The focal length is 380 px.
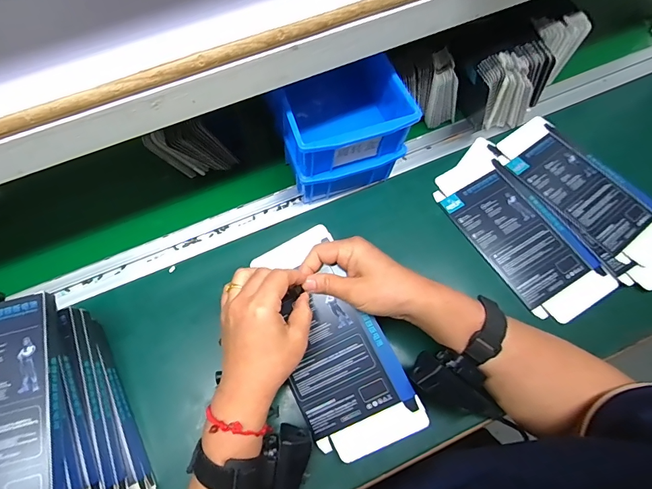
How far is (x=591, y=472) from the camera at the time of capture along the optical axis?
0.770 ft

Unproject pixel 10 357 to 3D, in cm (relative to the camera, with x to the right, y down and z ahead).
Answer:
(-25.1, 9.0, 27.4)

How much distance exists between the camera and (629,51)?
69.2cm

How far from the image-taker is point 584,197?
1.713ft

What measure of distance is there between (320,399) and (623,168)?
76.1cm

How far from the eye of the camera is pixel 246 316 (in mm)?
314

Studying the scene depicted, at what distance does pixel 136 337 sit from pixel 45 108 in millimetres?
260

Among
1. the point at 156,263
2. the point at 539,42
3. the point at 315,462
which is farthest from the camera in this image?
the point at 539,42

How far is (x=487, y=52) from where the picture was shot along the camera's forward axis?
494 mm

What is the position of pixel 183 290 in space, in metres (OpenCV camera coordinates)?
(-0.173, 0.056, 0.437)

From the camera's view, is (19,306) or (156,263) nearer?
(19,306)

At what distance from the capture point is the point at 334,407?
38.3cm

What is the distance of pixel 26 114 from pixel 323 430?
374 millimetres

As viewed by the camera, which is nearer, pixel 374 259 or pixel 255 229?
pixel 374 259

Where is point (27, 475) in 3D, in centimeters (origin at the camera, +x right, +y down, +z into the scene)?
(-21.5, 16.6, 24.9)

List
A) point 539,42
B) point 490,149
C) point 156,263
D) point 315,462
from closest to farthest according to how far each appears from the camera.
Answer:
point 315,462
point 156,263
point 539,42
point 490,149

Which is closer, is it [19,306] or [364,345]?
[19,306]

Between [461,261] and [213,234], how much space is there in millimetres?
323

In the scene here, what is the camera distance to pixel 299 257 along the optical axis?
406 mm

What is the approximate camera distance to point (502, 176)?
0.529 metres

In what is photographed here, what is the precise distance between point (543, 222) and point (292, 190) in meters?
0.317

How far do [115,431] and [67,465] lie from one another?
0.219 ft

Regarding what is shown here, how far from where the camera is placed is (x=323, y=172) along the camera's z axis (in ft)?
1.431
